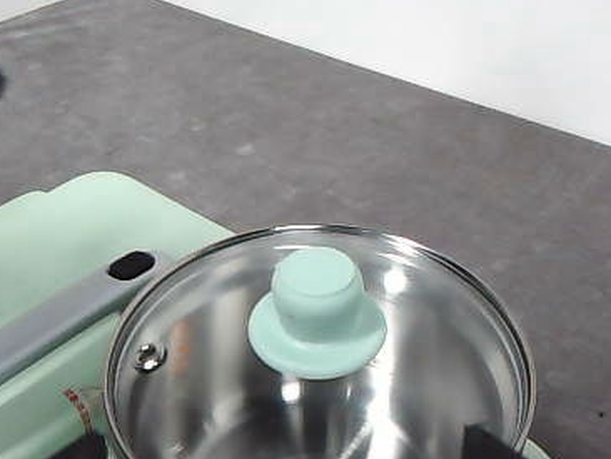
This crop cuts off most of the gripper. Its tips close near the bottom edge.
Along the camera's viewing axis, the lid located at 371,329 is 26.2 cm out.
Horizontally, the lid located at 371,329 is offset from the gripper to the right.
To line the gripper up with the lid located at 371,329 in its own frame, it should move 3.0 cm to the right and 4.1 cm down.
